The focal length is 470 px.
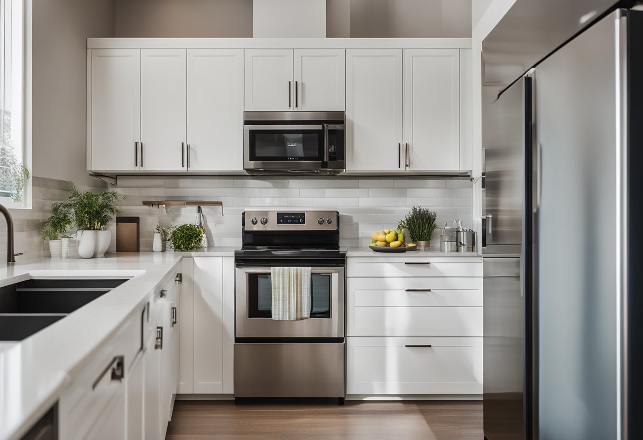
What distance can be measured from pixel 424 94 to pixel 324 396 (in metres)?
2.06

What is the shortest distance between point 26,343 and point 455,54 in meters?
2.99

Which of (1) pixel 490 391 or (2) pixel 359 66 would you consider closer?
(1) pixel 490 391

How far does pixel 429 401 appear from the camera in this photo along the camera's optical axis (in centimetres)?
293

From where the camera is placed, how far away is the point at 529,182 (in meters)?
1.67

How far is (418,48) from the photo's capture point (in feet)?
10.3

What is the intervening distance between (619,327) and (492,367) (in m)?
0.95

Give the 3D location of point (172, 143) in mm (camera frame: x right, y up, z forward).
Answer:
(-990, 512, 3102)

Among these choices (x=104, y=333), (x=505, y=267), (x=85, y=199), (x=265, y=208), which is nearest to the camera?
(x=104, y=333)

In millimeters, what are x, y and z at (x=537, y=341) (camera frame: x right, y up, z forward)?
(760, -427, 1641)

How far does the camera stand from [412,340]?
288cm

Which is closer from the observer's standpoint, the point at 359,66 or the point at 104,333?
the point at 104,333

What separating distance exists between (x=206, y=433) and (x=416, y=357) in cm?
130

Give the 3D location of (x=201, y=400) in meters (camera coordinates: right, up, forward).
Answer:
(-0.76, -1.14, 2.93)

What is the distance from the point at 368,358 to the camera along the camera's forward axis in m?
2.88

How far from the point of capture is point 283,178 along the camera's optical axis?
11.2 ft

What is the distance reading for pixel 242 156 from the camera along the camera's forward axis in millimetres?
3115

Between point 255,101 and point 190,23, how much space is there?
3.15ft

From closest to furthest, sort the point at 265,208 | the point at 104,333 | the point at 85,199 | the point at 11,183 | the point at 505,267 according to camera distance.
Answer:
the point at 104,333, the point at 505,267, the point at 11,183, the point at 85,199, the point at 265,208

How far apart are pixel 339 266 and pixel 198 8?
7.33 feet

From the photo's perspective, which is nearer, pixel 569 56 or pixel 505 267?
pixel 569 56

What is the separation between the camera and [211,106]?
10.2 feet

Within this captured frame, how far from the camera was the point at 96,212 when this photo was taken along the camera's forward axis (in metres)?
2.79
